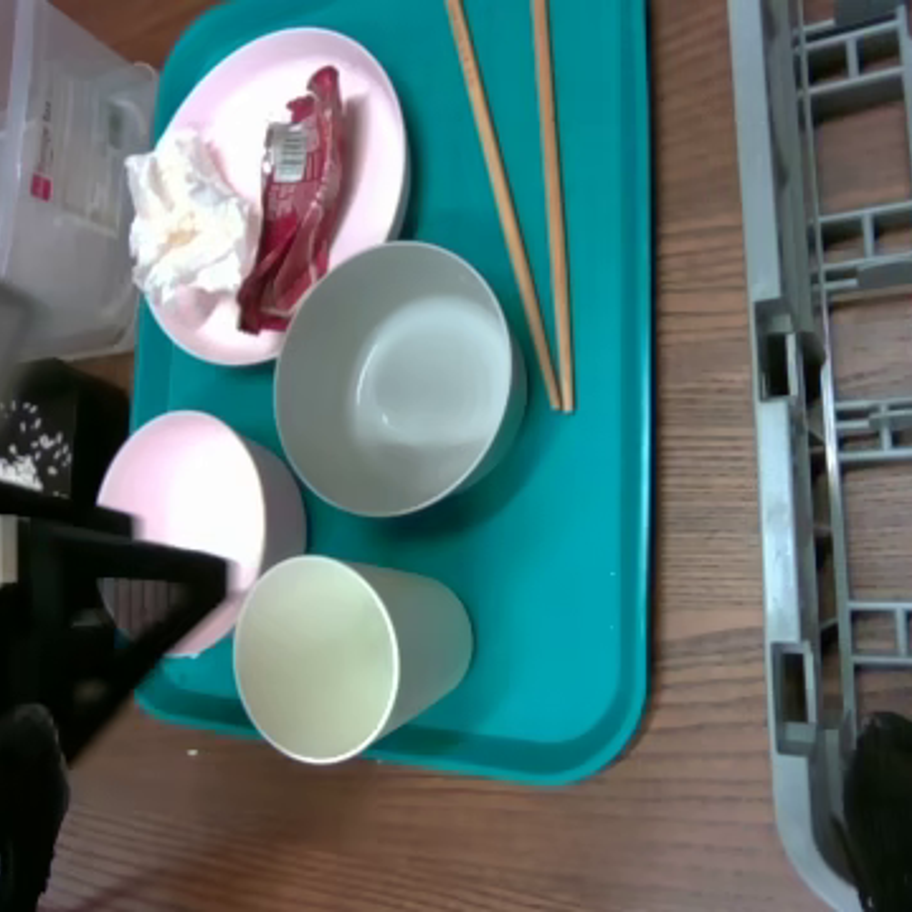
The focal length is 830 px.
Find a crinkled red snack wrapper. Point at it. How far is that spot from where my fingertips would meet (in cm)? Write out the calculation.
Where the fingertips would meet: at (449, 754), depth ≈ 9.5 cm
Crinkled red snack wrapper: at (302, 160), depth ≈ 43.3 cm
Forward = object depth - fingertip depth = 43.3 - 9.5 = 33.8 cm
Right of the fingertips ≈ -7.8 cm
Down from the fingertips ≈ -18.9 cm
Distance = sqrt(forward^2 + right^2 + down^2) = sqrt(33.8^2 + (-7.8)^2 + (-18.9)^2) = 39.5 cm
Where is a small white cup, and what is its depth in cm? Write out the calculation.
Position in the image: (353, 644)
Edges: (246, 707), (433, 582)
Size in pixels = sqrt((433 - 246)^2 + (707 - 582)^2) = 225 px
Real size ≈ 9.0 cm
Depth = focal length * real size / size in pixels = 830 * 9.0 / 225 = 33.2 cm
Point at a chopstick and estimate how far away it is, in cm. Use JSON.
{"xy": [513, 231], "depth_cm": 38.0}
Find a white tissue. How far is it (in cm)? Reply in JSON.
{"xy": [196, 226], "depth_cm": 44.1}
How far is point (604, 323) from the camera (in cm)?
36.0
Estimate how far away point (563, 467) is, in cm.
36.1
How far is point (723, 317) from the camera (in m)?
0.34
